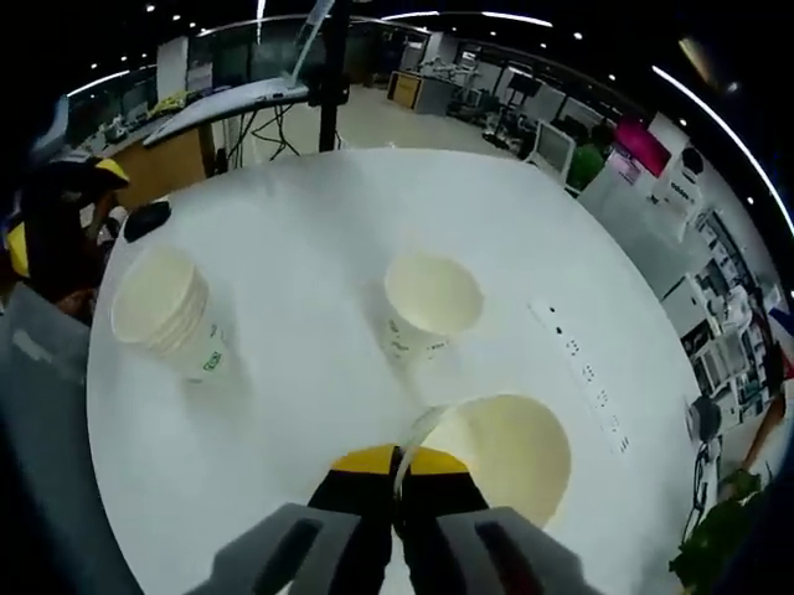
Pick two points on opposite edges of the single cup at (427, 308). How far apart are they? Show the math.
Actual size: about 6.4 cm
Opposite edges: (388, 307), (481, 311)
Size in the image = sqrt((481 - 388)^2 + (311 - 307)^2) = 93 px
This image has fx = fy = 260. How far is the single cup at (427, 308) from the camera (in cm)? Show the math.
Depth = focal length * actual size / size in the image = 260 * 6.4 / 93 = 17.9 cm
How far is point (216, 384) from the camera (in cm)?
18.1
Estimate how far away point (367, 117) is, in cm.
274.1
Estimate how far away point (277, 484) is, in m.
0.152
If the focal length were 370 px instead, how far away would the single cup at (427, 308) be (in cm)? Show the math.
Depth = focal length * actual size / size in the image = 370 * 6.4 / 93 = 25.5 cm
